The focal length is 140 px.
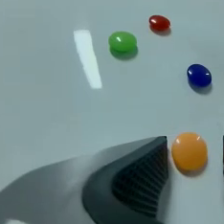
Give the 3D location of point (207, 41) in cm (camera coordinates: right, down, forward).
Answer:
(12.0, -9.2, 14.9)

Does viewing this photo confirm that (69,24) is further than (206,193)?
Yes

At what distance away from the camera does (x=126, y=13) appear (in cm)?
16.6

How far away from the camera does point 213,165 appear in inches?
4.02

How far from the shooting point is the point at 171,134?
115 mm

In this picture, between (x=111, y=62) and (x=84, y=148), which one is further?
(x=111, y=62)

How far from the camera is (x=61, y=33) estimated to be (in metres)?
0.154

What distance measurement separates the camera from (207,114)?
117mm

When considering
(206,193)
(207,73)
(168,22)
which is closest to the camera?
(206,193)

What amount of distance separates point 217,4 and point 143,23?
0.208 meters

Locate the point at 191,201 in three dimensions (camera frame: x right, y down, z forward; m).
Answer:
(0.049, 0.070, 0.096)

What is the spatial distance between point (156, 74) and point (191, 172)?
9.2 cm

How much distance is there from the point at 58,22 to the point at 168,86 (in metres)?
0.142

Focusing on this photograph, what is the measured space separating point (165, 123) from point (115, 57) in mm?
78

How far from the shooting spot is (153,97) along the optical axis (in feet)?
0.414

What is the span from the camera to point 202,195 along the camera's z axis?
0.096 meters

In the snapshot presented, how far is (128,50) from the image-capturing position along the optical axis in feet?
0.457

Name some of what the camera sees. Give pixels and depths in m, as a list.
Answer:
- blue magnet (197, 75): 0.119 m
- green magnet (123, 43): 0.136 m
- orange magnet (190, 153): 0.111 m
- red magnet (159, 23): 0.148 m
